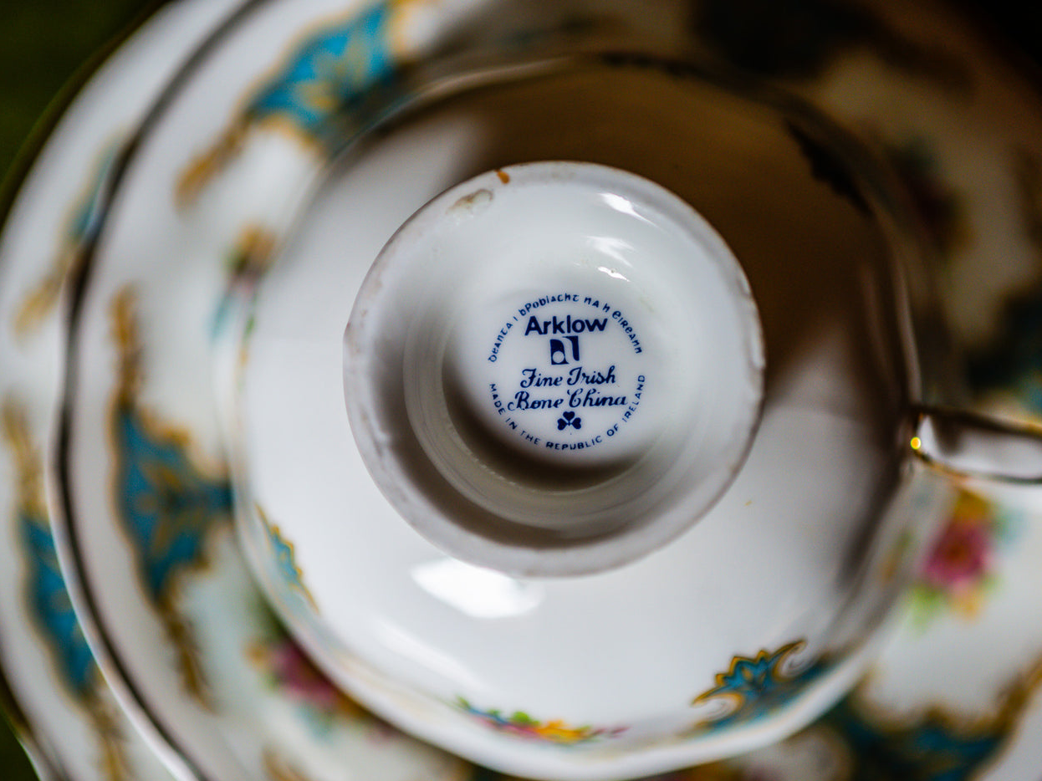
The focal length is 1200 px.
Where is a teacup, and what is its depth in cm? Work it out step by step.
Location: (600, 420)
Endpoints: (242, 498), (937, 341)
Span in the image = sqrt((937 - 242)**2 + (498 - 341)**2) = 713 px
Actual span ~ 8.6 cm
Distance from the camera = focal length * actual span / span in the image = 1200 * 8.6 / 713 = 14.5 cm
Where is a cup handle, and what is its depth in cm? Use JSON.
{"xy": [1020, 455], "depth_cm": 13.1}
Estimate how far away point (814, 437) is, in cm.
14.2
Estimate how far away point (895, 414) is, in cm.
14.7
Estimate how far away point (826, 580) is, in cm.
14.7
